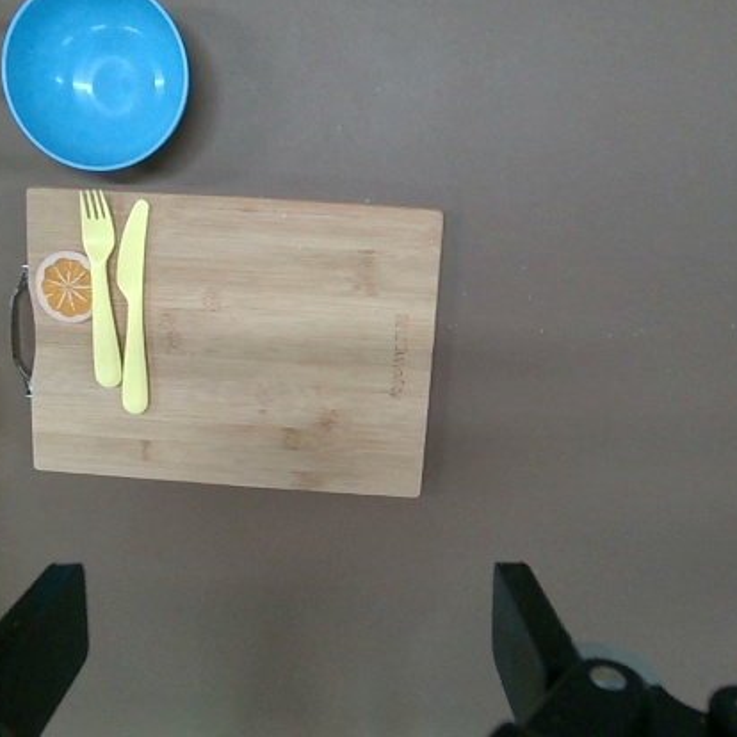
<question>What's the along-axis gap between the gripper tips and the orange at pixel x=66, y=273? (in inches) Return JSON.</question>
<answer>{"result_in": 15.1}</answer>
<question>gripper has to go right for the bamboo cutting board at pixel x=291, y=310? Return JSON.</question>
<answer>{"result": false}</answer>
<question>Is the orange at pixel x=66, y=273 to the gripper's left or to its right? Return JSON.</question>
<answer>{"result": "left"}</answer>
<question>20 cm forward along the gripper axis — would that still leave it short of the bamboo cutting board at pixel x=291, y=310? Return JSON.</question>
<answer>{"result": true}</answer>
